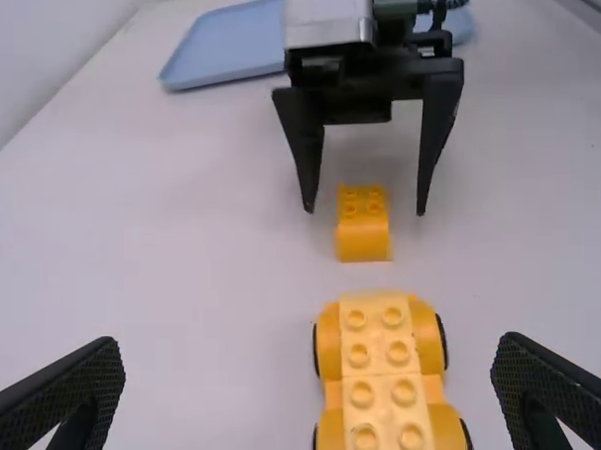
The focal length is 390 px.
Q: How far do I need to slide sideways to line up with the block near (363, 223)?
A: Right by 3.4 cm
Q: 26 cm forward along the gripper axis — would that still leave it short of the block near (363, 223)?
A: No
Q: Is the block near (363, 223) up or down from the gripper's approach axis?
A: Down
